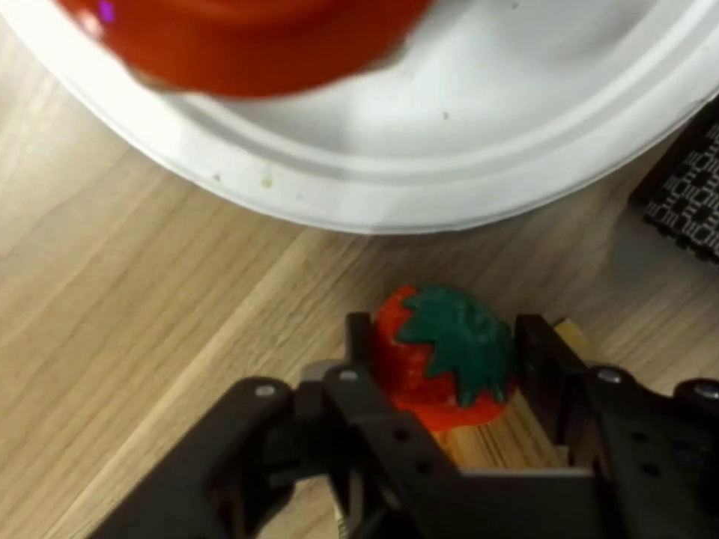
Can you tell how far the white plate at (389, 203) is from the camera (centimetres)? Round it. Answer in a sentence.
The white plate at (389, 203) lies at roughly 16 centimeters from the camera.
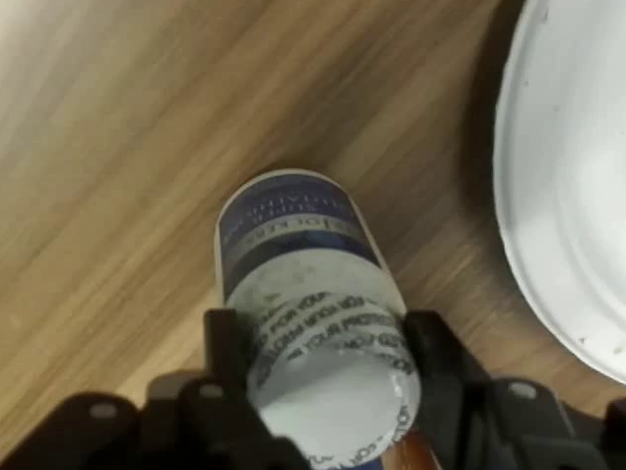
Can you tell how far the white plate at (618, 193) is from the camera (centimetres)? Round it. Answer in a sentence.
The white plate at (618, 193) lies at roughly 23 centimeters from the camera.
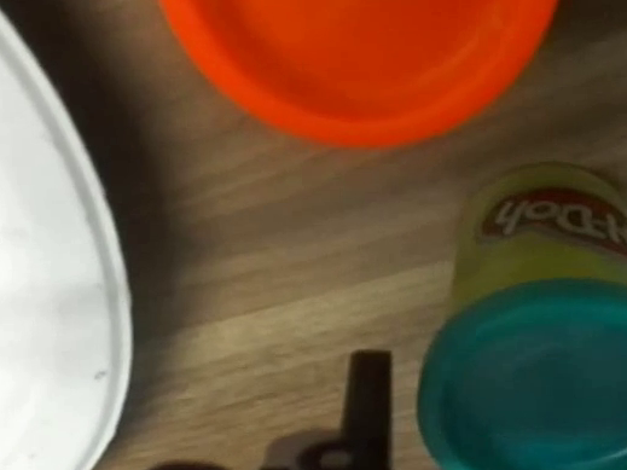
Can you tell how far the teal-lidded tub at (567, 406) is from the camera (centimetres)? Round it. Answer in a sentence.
The teal-lidded tub at (567, 406) lies at roughly 14 centimeters from the camera.
